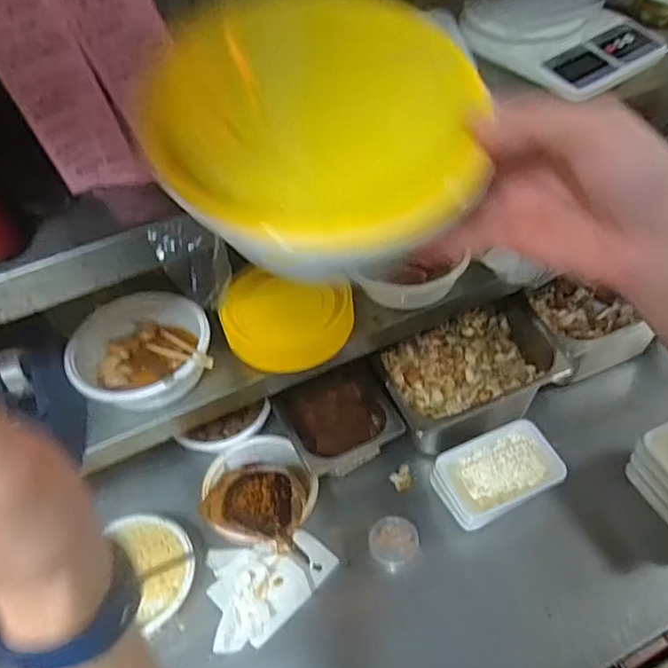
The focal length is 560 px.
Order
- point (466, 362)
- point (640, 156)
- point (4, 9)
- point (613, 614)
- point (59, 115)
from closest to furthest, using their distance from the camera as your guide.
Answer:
point (640, 156)
point (4, 9)
point (59, 115)
point (613, 614)
point (466, 362)

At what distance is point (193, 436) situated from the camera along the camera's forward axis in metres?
0.94

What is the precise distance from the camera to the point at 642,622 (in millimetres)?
680

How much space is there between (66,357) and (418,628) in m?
0.58

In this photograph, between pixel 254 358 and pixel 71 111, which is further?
pixel 254 358

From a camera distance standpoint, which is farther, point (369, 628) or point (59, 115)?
point (369, 628)

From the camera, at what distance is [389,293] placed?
79.6 centimetres

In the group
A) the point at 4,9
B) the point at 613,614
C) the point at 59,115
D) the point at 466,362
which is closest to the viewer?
the point at 4,9

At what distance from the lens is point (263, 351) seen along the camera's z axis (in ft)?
2.46

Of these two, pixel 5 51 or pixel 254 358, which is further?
pixel 254 358

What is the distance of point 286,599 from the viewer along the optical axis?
0.75 metres

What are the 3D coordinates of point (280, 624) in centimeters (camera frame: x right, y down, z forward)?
(-7.2, 40.6, 73.3)

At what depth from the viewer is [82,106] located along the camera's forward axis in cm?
45.8

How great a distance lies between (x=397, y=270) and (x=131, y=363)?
376mm

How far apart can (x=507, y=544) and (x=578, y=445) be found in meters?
0.29

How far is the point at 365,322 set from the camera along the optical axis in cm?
78.0

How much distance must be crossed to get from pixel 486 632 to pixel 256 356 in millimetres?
498

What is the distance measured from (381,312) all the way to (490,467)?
27.1 centimetres

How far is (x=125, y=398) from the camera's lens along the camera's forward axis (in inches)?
26.57

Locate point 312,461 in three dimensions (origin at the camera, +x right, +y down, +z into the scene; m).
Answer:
(-0.028, 0.195, 0.817)

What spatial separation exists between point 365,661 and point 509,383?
46.9cm

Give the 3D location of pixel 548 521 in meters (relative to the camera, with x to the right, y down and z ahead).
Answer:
(0.313, 0.274, 0.757)

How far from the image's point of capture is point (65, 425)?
2.228ft
